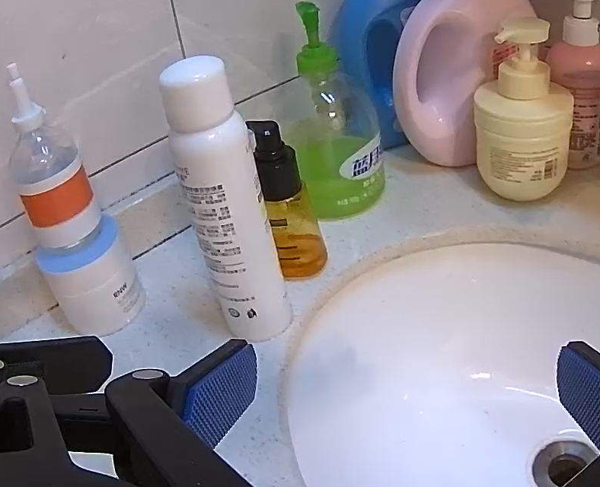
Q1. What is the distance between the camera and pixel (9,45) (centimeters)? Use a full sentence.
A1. Pixel (9,45) sits 34.2 cm from the camera.

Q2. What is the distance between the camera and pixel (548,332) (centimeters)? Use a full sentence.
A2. Pixel (548,332) sits 35.8 cm from the camera.

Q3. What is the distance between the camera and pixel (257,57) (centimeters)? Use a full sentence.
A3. Pixel (257,57) sits 46.2 cm from the camera.

